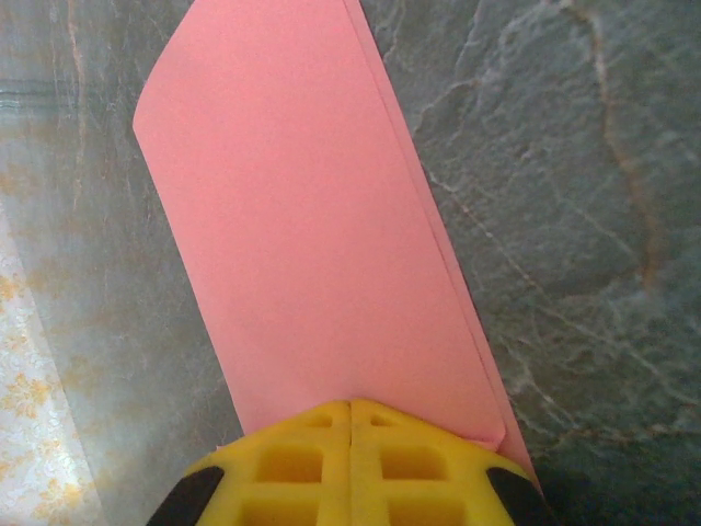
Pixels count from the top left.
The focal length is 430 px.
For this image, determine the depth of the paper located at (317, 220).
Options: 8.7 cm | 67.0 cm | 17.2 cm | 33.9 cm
8.7 cm
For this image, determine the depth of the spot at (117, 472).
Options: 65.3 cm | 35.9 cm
35.9 cm
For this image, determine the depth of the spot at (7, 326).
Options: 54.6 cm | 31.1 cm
54.6 cm
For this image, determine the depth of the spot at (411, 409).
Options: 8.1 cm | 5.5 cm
8.1 cm
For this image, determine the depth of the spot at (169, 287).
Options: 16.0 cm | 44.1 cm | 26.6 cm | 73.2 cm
16.0 cm
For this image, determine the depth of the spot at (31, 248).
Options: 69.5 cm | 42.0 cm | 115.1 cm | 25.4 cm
42.0 cm
